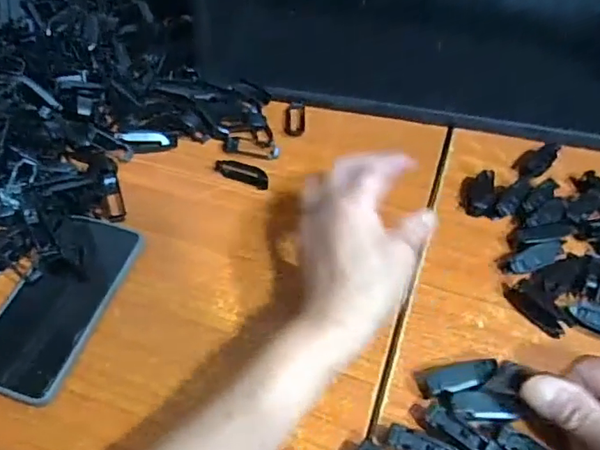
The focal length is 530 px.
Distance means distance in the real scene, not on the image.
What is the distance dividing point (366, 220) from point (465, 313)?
0.440ft

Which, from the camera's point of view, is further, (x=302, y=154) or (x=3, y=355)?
(x=302, y=154)

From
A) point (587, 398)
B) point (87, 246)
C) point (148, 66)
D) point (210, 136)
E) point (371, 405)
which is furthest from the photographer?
point (148, 66)

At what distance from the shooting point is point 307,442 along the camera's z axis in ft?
1.163

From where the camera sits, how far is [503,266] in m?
0.459

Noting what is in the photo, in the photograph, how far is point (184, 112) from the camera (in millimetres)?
533

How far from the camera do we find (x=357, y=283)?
1.100 feet

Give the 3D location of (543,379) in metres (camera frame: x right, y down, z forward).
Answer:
(0.150, 0.097, 0.350)

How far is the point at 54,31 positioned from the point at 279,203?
13.35 inches

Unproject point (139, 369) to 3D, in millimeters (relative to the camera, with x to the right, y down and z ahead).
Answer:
(-120, 108, 375)

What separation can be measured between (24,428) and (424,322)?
30.5 cm

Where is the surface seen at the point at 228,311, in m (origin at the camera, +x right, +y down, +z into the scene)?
(-0.058, 0.069, 0.415)

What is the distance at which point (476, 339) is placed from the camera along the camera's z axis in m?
0.420

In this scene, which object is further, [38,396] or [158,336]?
[158,336]

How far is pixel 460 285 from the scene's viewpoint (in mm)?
448

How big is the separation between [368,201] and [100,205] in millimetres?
256

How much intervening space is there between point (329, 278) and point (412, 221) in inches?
3.33

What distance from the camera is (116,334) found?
39.0cm

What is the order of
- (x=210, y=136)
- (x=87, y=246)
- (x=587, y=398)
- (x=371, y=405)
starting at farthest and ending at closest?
(x=210, y=136) → (x=87, y=246) → (x=371, y=405) → (x=587, y=398)

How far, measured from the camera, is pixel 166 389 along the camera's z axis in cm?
36.7

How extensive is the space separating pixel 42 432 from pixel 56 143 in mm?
267

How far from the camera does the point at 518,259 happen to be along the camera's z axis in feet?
1.501
